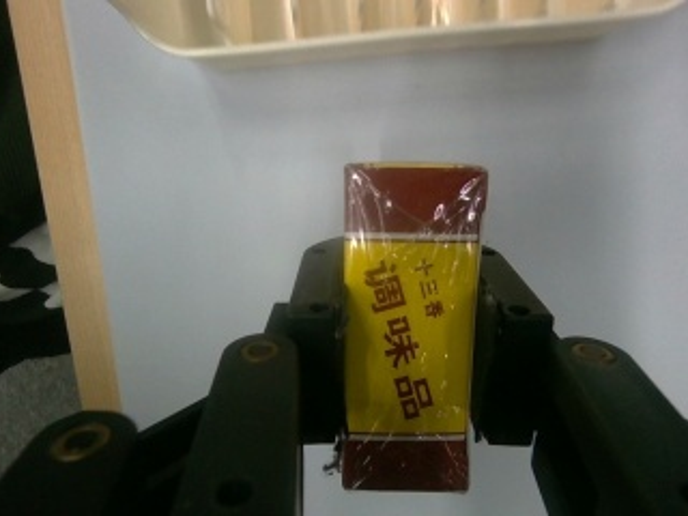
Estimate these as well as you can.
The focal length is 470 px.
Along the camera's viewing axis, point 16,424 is 994 millimeters out.
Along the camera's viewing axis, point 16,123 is 263 millimeters out.
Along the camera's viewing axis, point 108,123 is 237 millimeters out.
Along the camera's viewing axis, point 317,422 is 84 millimeters out.
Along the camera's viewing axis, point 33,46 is 247 millimeters out.
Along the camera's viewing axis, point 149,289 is 248 millimeters out.
